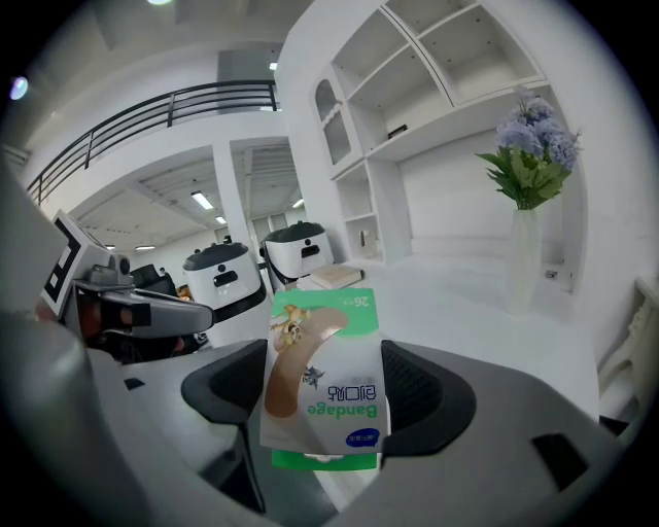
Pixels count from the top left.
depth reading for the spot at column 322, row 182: 138 centimeters
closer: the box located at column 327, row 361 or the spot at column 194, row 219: the box located at column 327, row 361
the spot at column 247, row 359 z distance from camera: 7 centimeters
